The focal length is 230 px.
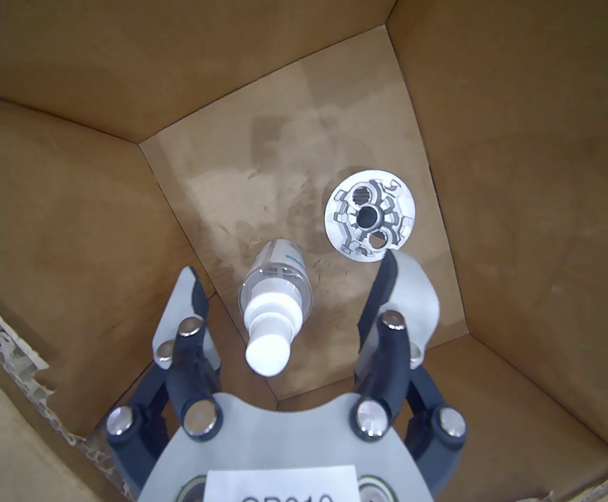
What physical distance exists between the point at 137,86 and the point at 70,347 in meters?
0.144

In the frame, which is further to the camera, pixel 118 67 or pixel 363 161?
pixel 363 161

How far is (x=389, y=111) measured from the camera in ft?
0.591

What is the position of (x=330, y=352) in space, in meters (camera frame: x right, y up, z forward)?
(0.040, -0.105, 0.239)

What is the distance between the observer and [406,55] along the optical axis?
0.497 ft

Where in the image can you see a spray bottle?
(276, 303)

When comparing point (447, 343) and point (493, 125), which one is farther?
point (447, 343)

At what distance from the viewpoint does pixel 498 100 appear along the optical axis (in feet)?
0.338

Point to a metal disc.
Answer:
[369,216]

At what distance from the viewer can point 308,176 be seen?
0.195 meters

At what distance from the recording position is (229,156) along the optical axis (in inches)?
7.54

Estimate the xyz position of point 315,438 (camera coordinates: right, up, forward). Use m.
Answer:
(0.006, -0.045, 0.055)

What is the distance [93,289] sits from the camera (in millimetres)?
115

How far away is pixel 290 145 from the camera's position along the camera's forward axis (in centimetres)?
18.9

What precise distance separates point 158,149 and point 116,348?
0.155 meters

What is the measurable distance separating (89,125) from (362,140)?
0.644 ft

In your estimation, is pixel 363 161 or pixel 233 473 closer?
pixel 233 473

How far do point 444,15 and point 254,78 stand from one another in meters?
0.128

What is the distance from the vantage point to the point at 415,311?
0.272 feet
